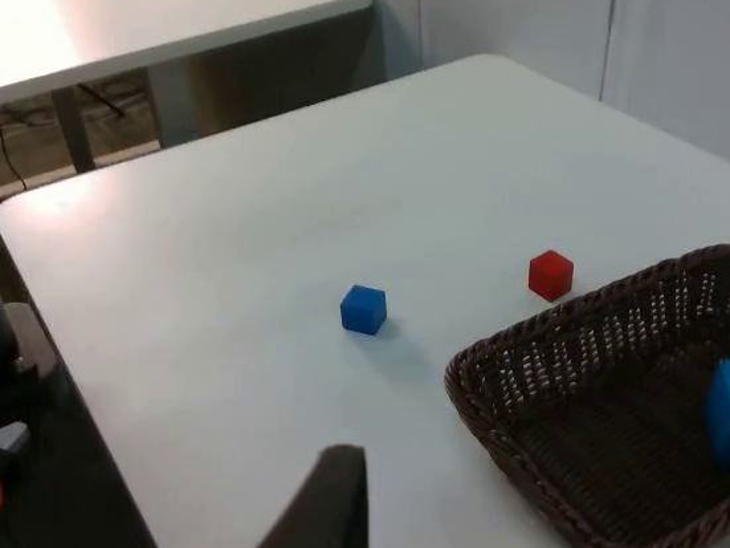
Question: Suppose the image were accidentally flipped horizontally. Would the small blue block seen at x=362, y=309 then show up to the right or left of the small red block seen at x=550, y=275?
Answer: right

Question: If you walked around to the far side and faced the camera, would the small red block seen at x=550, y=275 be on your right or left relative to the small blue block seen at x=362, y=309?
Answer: left

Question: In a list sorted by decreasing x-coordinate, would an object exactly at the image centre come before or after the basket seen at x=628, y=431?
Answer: after

